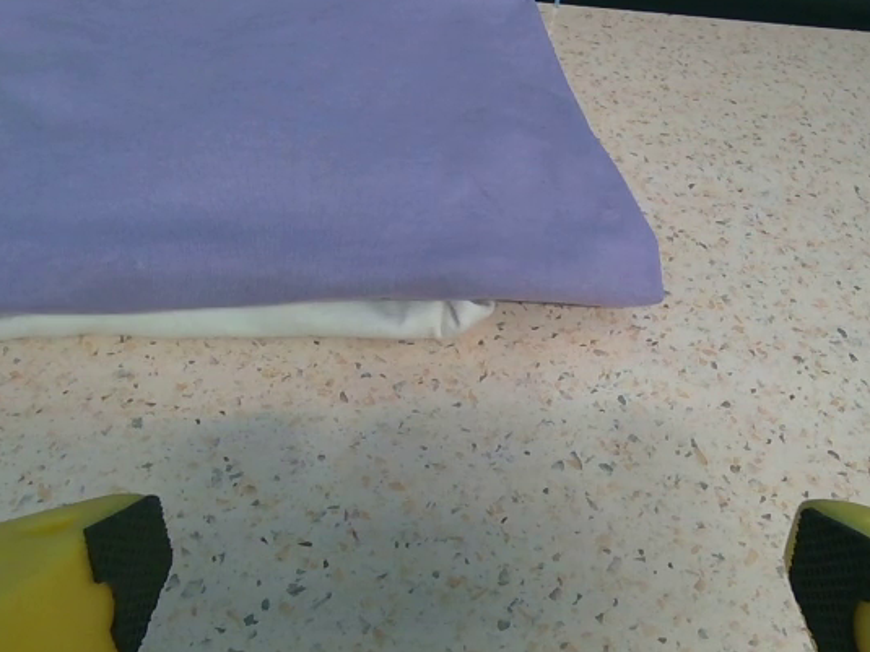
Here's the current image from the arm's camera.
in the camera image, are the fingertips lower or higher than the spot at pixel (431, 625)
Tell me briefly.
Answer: The fingertips are higher in the camera image.
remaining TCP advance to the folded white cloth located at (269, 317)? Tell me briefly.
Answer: Estimated 0.103m.
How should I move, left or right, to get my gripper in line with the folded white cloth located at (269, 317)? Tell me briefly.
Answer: I'd say left.
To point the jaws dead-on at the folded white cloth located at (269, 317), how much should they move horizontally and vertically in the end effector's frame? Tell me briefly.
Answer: You'd move 0.063m to the left and 0.021m down.
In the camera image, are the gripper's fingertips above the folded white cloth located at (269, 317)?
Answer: No.
